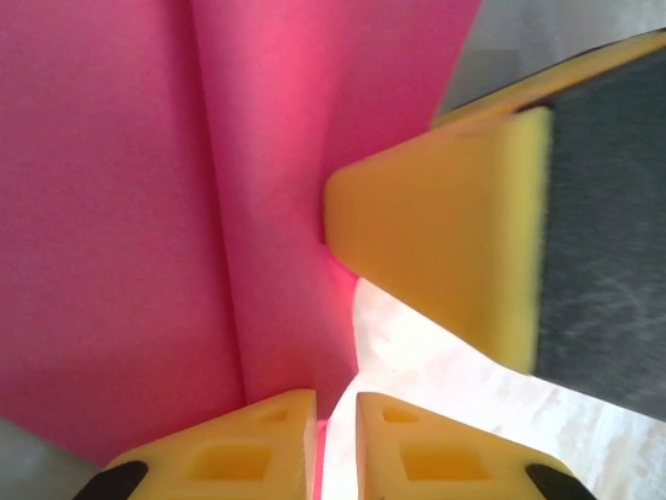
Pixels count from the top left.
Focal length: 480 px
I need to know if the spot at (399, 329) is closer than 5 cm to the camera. no
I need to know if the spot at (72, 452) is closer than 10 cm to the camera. yes
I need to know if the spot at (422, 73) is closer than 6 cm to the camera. no
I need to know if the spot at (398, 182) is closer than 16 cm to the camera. yes
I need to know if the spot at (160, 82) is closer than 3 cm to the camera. no
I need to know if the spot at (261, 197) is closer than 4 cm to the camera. no
